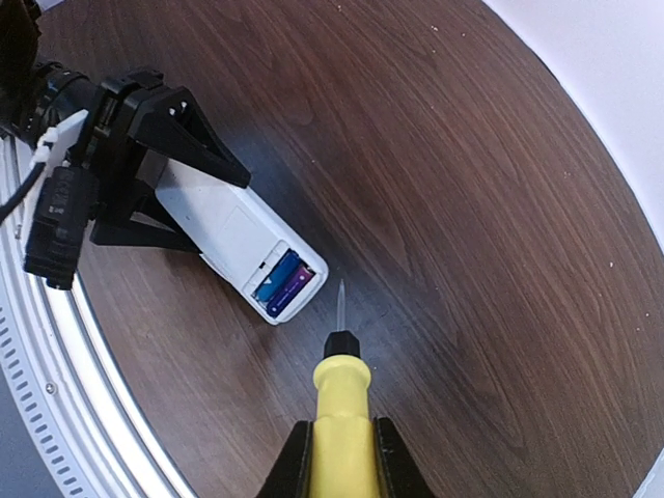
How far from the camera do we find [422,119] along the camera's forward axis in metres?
0.373

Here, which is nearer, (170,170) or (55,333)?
(170,170)

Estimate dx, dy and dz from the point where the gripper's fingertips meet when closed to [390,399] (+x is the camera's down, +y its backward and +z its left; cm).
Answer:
(7.9, -19.3, -4.5)

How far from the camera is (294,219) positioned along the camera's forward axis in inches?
12.38

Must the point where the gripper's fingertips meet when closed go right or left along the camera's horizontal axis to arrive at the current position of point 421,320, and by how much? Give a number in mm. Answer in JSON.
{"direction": "right", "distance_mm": 75}

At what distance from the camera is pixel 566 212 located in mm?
382

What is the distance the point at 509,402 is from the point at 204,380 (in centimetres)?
29.0

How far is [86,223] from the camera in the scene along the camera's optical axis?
116 mm

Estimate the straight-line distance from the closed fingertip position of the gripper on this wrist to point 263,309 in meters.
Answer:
0.132

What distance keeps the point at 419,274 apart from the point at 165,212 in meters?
0.224

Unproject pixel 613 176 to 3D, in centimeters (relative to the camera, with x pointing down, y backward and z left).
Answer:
(-11.0, -42.7, -43.5)

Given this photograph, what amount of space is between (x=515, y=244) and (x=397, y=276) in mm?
146

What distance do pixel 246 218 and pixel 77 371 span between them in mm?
223

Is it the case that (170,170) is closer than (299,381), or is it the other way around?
(170,170)

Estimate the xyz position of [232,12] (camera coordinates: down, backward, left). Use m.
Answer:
(-0.305, -0.376, 0.136)

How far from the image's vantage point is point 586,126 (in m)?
0.445

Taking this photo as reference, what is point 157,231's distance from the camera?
8.13 inches

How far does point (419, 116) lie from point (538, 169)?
0.171 metres

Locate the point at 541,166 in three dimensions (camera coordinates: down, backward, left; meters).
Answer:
(-0.103, -0.392, -0.262)

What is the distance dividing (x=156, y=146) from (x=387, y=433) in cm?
16.9

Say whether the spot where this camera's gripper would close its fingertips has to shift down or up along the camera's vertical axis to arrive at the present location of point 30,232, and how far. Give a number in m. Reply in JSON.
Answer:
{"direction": "up", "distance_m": 0.060}

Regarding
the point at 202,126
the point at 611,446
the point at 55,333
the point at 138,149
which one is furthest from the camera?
the point at 611,446

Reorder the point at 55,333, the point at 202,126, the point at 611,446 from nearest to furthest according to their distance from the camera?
the point at 202,126 → the point at 55,333 → the point at 611,446

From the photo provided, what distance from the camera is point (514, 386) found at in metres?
0.308

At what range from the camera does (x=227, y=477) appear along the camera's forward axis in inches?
9.55

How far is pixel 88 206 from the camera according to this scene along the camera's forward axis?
0.402 ft

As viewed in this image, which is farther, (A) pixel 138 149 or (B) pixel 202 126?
(B) pixel 202 126
